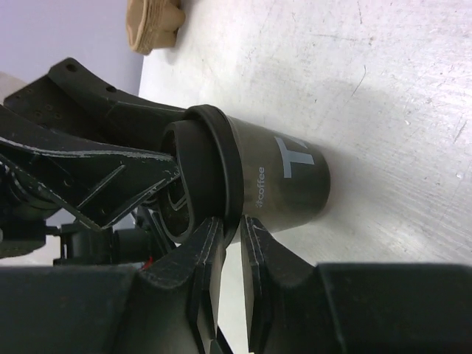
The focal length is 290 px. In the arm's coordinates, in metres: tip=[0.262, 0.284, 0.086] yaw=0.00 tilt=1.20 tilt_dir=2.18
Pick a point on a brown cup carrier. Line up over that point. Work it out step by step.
Brown cup carrier: at (155, 21)
Going straight down, the gripper lands at: (228, 212)
Error right in the image ≈ -0.268 m
Error up in the image ≈ 0.234 m
Image right, in the arm's axes = (cos(yaw), sin(yaw)) = (cos(0.00), sin(0.00)) = (1.000, 0.000)
Image up, in the arm's axes = (-sin(yaw), cos(yaw)) = (0.000, 1.000)
Move = error right * image right + error up * image up = -0.268 * (1.000, 0.000) + 0.234 * (0.000, 1.000) = (-0.268, 0.234) m
Goal = tip + move = (0.262, 0.284) + (-0.268, 0.234) = (-0.006, 0.518) m
Length of the move = sqrt((-0.268)^2 + 0.234^2) = 0.356 m
Lined up before the move (within 0.02 m)? 0.356 >= 0.02, so no
